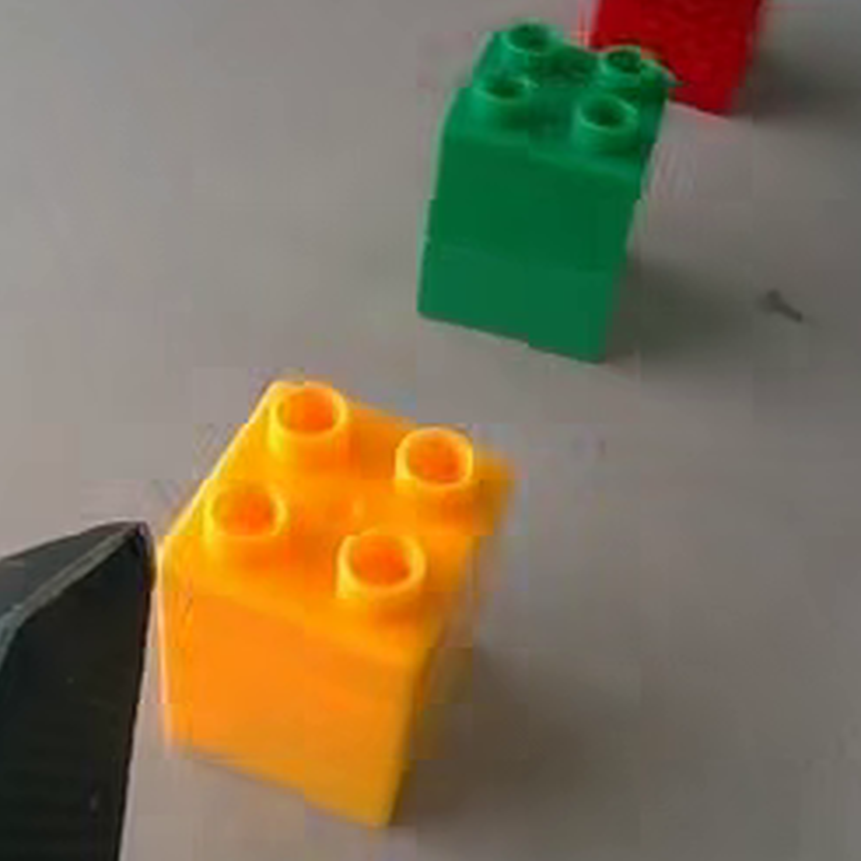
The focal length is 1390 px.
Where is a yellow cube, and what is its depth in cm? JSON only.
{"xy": [327, 558], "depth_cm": 14.7}
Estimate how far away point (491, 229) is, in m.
0.21
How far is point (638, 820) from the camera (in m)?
0.17
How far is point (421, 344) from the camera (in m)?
0.23
